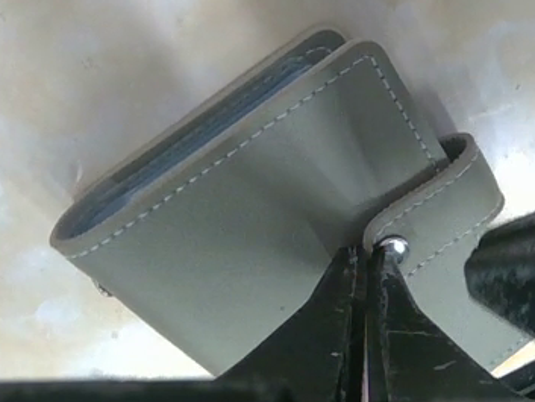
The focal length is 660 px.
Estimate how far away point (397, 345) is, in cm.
9.0
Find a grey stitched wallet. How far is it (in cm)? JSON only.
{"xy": [306, 169], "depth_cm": 13.5}
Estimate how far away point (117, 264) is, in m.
0.133
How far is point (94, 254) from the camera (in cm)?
13.1
